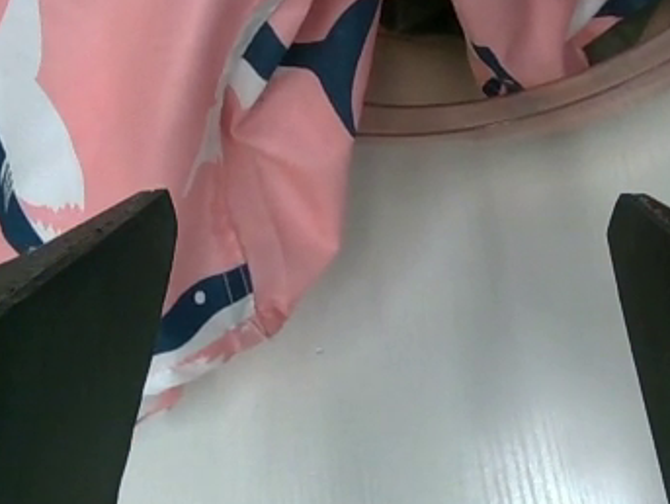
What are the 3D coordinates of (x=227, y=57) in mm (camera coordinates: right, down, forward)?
(-31, -56, 219)

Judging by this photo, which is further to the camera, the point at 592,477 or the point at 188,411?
the point at 188,411

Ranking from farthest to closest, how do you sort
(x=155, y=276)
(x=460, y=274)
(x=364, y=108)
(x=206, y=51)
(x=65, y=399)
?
(x=460, y=274) → (x=364, y=108) → (x=206, y=51) → (x=155, y=276) → (x=65, y=399)

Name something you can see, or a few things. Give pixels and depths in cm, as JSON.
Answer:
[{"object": "shorts", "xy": [147, 10], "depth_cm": 20.3}]

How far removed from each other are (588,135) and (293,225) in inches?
5.62

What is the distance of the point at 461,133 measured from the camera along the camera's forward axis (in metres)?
0.25

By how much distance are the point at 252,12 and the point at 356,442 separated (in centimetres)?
19.5

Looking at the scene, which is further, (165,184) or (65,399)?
(165,184)

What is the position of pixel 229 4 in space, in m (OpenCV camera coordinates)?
(-0.028, -0.067, 0.204)

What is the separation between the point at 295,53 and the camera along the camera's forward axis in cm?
24.0

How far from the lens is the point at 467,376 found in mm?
322

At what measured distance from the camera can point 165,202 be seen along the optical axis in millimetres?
146

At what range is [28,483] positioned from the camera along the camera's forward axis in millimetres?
100

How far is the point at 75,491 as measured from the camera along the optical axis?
0.373 ft

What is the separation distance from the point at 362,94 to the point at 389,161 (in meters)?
0.11

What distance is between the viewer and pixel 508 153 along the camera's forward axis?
13.13 inches

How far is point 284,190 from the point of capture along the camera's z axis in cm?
25.6

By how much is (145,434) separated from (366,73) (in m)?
0.22
